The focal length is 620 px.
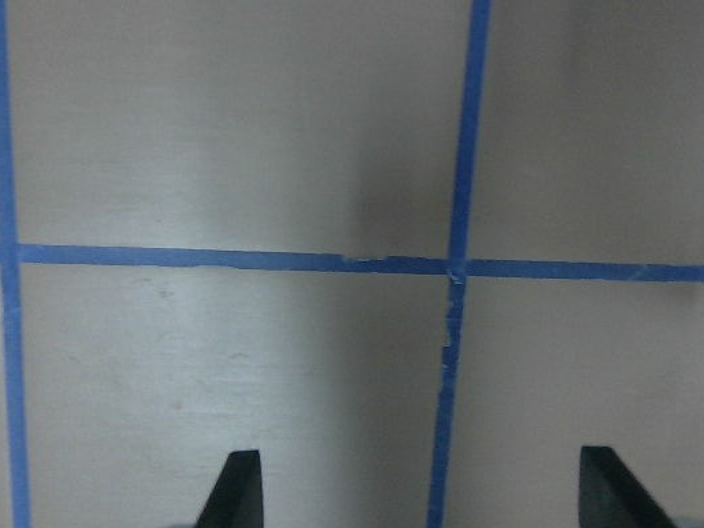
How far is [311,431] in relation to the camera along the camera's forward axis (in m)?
0.36

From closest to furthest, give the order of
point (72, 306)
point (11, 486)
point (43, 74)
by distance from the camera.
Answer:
1. point (43, 74)
2. point (72, 306)
3. point (11, 486)

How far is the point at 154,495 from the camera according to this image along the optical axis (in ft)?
1.21

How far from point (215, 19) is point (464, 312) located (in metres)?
0.20

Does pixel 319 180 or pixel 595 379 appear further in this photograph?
pixel 595 379

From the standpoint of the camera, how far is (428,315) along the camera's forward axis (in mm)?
348

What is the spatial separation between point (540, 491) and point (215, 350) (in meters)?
0.21

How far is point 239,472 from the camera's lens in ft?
0.45

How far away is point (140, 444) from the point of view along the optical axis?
0.36 metres

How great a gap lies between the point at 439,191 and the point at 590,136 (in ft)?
0.28

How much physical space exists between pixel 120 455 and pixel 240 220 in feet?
0.51

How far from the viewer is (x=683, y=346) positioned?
0.36 meters

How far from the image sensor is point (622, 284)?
34.9 cm

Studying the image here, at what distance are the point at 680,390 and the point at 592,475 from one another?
0.27m

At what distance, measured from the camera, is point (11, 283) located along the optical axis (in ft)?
1.10

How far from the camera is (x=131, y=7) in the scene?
30.4 centimetres

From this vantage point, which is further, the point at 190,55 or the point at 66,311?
the point at 66,311

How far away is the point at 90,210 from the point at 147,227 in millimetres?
30

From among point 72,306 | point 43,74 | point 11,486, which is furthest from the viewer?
point 11,486

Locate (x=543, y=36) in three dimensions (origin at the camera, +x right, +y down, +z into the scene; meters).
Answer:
(0.099, -0.118, 0.315)

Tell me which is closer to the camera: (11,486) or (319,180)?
(319,180)

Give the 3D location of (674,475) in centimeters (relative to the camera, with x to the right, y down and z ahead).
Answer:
(19.9, 13.1, 38.0)

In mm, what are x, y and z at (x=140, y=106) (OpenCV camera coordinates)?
(-107, -80, 315)
